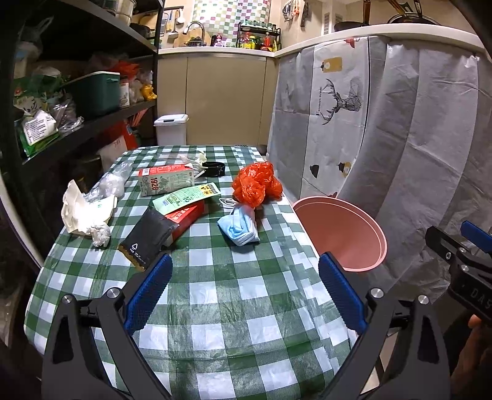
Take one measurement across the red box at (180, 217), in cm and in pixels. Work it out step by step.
Physical span: about 3.4 cm
Edge pixels: (174, 211), (189, 226)
Span in pixels = sqrt((189 - 174)^2 + (226 - 211)^2) = 21 px
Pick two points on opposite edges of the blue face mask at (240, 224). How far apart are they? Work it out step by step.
Physical span: about 5.3 cm
Edge pixels: (220, 229), (255, 221)
Span in pixels = sqrt((255 - 220)^2 + (229 - 221)^2) = 36 px
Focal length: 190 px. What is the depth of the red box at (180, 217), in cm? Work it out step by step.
Distance = focal length * physical span / span in pixels = 190 * 3.4 / 21 = 30.8 cm
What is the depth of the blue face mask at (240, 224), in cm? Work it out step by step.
Distance = focal length * physical span / span in pixels = 190 * 5.3 / 36 = 28.0 cm
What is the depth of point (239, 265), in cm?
24.3
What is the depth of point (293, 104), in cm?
84.5
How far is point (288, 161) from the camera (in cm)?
99.6
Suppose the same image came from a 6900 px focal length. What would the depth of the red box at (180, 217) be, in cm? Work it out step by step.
Distance = focal length * physical span / span in pixels = 6900 * 3.4 / 21 = 1117.1 cm
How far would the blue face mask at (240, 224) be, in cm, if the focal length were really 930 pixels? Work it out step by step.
Distance = focal length * physical span / span in pixels = 930 * 5.3 / 36 = 136.9 cm
